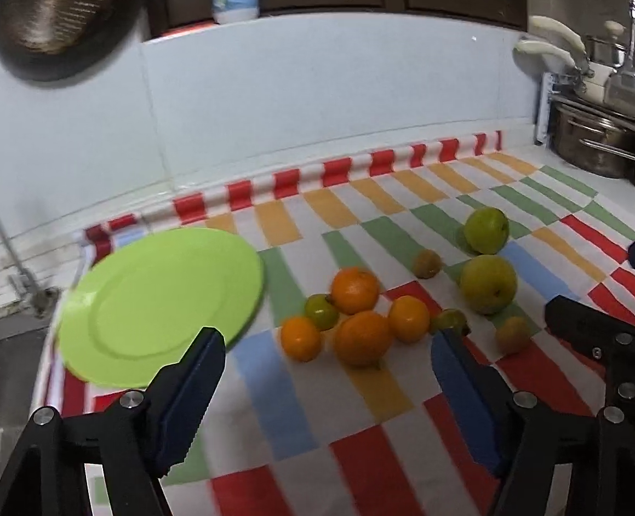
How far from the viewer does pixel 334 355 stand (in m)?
0.25

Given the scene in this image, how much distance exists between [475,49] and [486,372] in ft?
1.91

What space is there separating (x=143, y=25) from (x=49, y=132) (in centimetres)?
18.1

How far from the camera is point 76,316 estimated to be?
27.3cm

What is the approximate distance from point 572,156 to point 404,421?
2.045ft

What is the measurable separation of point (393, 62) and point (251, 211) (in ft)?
0.98

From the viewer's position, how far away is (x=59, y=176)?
34.1cm

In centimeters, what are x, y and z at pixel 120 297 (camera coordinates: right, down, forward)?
(-20.6, 4.3, 30.9)

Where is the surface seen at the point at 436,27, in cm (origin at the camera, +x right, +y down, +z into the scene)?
(18.4, -35.8, 41.0)

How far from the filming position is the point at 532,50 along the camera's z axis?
44.2cm

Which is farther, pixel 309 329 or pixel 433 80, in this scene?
pixel 433 80

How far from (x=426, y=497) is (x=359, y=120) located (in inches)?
18.15

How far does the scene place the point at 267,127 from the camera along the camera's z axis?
0.42m

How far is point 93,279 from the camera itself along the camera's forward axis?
12.49 inches

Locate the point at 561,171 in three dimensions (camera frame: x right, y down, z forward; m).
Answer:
(0.408, -0.141, 0.441)

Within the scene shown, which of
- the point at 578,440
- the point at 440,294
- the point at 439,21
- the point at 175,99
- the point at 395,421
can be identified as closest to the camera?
the point at 578,440

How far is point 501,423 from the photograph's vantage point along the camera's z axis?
2.56 inches

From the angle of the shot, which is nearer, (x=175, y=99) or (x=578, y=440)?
(x=578, y=440)

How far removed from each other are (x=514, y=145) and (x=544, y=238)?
341 millimetres

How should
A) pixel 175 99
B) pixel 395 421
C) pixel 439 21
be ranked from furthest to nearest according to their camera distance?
1. pixel 439 21
2. pixel 175 99
3. pixel 395 421

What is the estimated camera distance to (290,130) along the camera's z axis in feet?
1.43

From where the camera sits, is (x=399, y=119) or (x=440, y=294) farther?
(x=399, y=119)

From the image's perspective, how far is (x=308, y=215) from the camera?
1.369 feet
